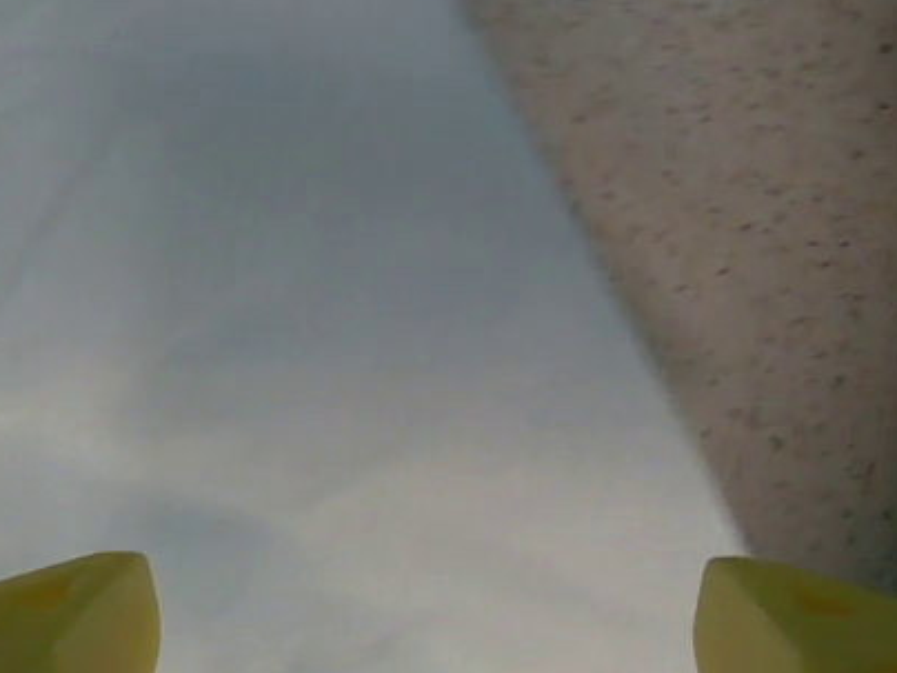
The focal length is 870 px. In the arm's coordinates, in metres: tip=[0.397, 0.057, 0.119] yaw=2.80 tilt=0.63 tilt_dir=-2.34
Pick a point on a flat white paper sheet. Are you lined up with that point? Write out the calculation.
Flat white paper sheet: pixel (147, 307)
Spot straight below the gripper: (323, 507)
Offset right in the picture ≈ -0.032 m
Offset up in the picture ≈ 0.035 m
Picture right, in the arm's axes = (cos(yaw), sin(yaw)) = (cos(2.80), sin(2.80)) = (-0.942, 0.335)
Picture up, in the arm's axes = (-sin(yaw), cos(yaw)) = (-0.335, -0.942)
Move = offset right × picture right + offset up × picture up = -0.032 × (-0.942, 0.335) + 0.035 × (-0.335, -0.942) = (0.018, -0.044) m
Target = tip + move = (0.397, 0.057) + (0.018, -0.044) = (0.415, 0.013) m
Distance to move = √(0.018² + (-0.044)²) = 0.048 m
Lined up (within 0.02 m)? 0.048 ≥ 0.02, so no
